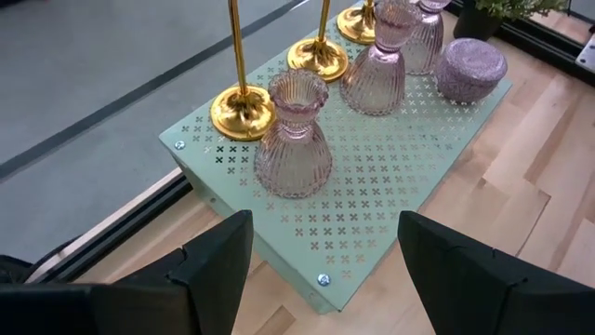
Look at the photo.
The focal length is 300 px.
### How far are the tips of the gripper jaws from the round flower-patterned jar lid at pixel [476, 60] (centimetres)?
27.2cm.

